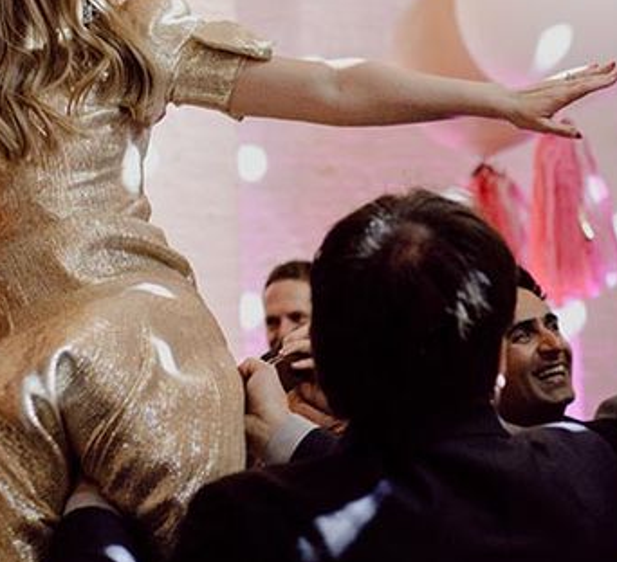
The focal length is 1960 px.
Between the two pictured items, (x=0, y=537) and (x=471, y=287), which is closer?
(x=471, y=287)

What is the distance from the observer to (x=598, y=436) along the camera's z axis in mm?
1767

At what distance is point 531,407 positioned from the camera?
3.54 meters

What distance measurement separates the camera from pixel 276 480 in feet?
5.36

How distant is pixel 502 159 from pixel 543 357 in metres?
3.41

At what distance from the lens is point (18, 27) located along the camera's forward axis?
2198 mm

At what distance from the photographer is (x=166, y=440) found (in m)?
2.07

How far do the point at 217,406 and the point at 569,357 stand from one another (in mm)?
1565

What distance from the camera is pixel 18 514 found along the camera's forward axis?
2.06 m

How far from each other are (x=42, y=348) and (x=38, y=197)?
206 mm

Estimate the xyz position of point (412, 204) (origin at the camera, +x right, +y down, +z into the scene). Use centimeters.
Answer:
(9, -7, 172)

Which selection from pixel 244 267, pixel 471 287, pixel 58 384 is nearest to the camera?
pixel 471 287

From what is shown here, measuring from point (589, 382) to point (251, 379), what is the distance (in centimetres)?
485

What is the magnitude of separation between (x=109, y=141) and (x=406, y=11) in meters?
4.00

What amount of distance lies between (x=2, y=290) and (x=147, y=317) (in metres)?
0.19

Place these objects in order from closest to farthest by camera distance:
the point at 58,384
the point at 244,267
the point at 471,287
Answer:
the point at 471,287, the point at 58,384, the point at 244,267

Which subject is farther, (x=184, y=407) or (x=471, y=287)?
(x=184, y=407)

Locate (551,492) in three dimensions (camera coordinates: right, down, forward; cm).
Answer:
(20, 18, 165)

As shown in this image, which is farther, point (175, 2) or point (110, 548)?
point (175, 2)

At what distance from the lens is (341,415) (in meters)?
1.68

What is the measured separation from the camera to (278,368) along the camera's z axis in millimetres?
2500

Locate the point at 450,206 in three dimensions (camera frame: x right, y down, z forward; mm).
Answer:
(125, -66, 1721)

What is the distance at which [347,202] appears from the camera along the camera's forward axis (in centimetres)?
661
